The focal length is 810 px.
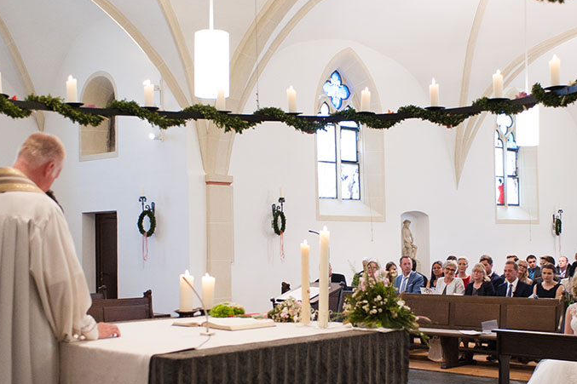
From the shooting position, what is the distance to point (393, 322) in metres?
3.95

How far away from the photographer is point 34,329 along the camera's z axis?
11.3 feet

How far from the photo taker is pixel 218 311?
181 inches

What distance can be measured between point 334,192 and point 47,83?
591cm

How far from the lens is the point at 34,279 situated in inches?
137

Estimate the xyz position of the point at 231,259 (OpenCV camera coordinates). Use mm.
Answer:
(-963, 1147, 13836)

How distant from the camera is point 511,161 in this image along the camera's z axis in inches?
810

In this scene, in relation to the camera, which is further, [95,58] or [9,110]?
[95,58]

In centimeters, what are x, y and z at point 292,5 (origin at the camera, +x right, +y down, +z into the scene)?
(7, -282, 1247)

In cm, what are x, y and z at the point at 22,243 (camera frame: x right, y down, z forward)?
(-111, 22, 347)

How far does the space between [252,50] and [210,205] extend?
9.02 feet

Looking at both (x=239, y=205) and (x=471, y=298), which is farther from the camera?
(x=239, y=205)

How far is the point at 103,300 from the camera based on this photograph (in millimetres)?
10850

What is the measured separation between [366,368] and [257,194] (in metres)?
11.0

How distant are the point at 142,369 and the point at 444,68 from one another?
14960 mm

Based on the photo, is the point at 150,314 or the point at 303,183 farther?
the point at 303,183

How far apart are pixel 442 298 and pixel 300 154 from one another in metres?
5.74

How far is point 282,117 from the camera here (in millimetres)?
6582

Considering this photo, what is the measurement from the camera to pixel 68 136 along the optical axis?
629 inches

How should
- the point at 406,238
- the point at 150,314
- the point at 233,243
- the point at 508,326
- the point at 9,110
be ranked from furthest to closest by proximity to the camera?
the point at 406,238 > the point at 233,243 > the point at 150,314 > the point at 508,326 > the point at 9,110

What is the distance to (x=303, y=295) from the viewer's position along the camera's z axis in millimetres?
4114

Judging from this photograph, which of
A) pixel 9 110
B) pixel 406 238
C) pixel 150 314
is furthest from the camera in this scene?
pixel 406 238

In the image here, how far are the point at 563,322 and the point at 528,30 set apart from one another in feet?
35.7
